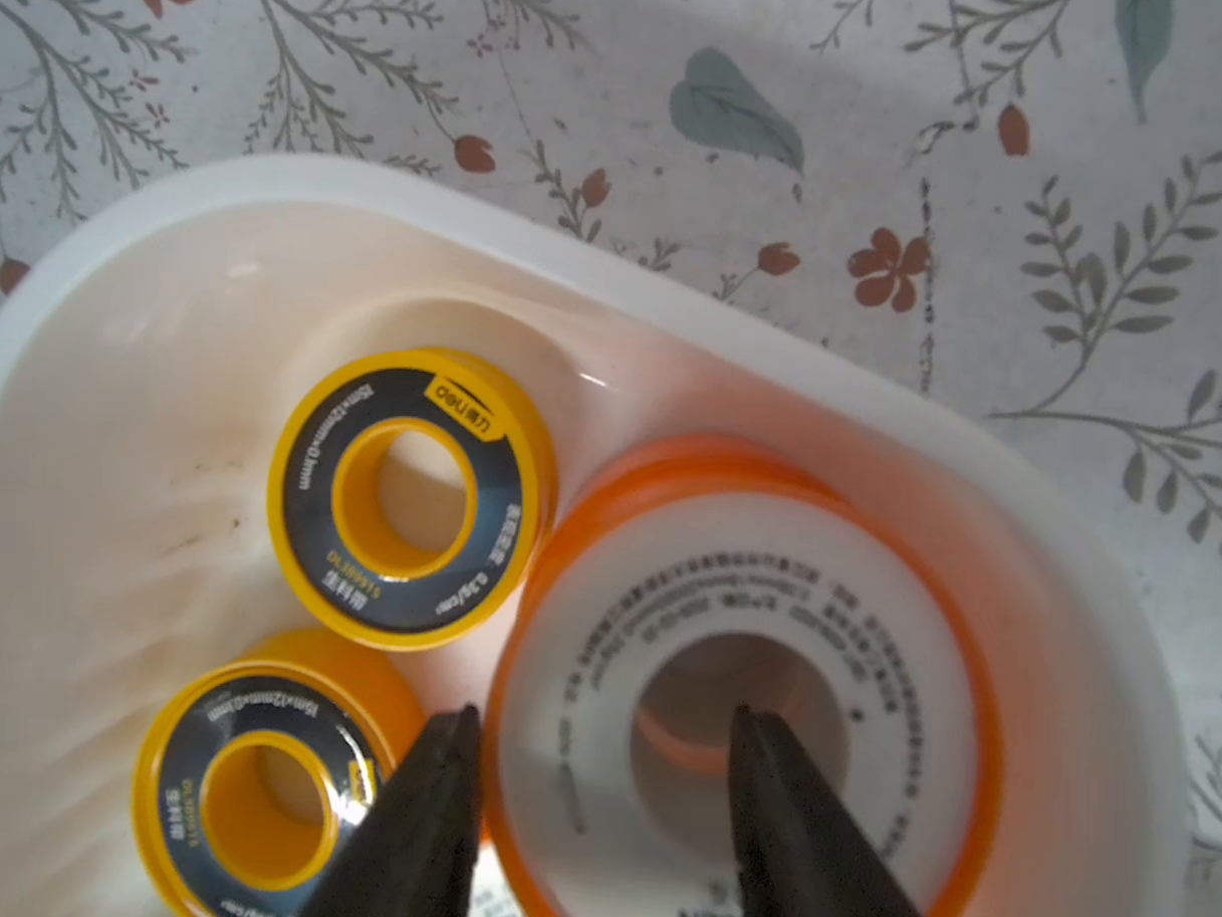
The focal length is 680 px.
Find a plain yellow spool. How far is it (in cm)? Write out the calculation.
Position in the image: (386, 592)
Edge pixels: (268, 499), (554, 499)
Size in pixels = 554 - 268 = 286 px
Physical size ≈ 5.7 cm
Depth = focal length · physical size / size in pixels = 680 · 5.7 / 286 = 13.6 cm
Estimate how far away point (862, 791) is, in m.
0.096
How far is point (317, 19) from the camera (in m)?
0.153
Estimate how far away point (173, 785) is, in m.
0.136
